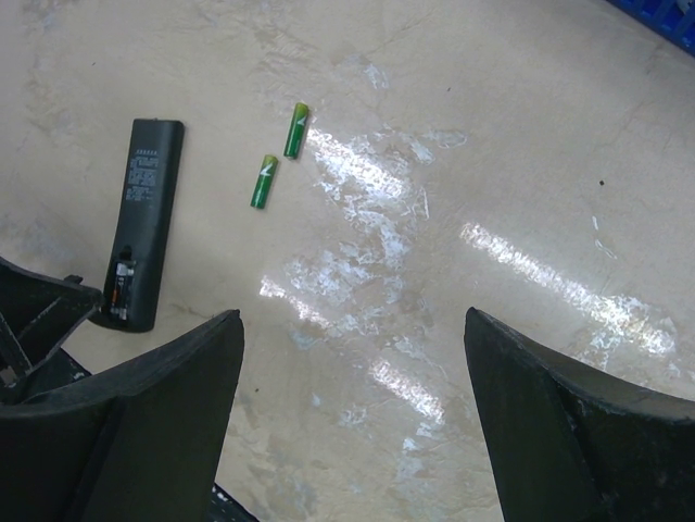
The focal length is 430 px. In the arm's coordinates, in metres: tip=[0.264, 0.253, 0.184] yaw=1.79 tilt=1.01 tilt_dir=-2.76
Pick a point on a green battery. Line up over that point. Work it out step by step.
Green battery: pixel (300, 119)
Going straight down, the gripper lands at: (413, 318)
Error right in the picture ≈ -0.085 m
Error up in the picture ≈ 0.156 m
Picture right, in the arm's axes = (cos(yaw), sin(yaw)) = (cos(1.79), sin(1.79)) = (-0.217, 0.976)
Picture up, in the arm's axes = (-sin(yaw), cos(yaw)) = (-0.976, -0.217)
Move = error right × picture right + error up × picture up = -0.085 × (-0.217, 0.976) + 0.156 × (-0.976, -0.217) = (-0.134, -0.117) m
Goal = tip + move = (0.264, 0.253) + (-0.134, -0.117) = (0.130, 0.136) m
Distance to move = √((-0.134)² + (-0.117)²) = 0.178 m
Lined up before the move (within 0.02 m)? 0.178 ≥ 0.02, so no
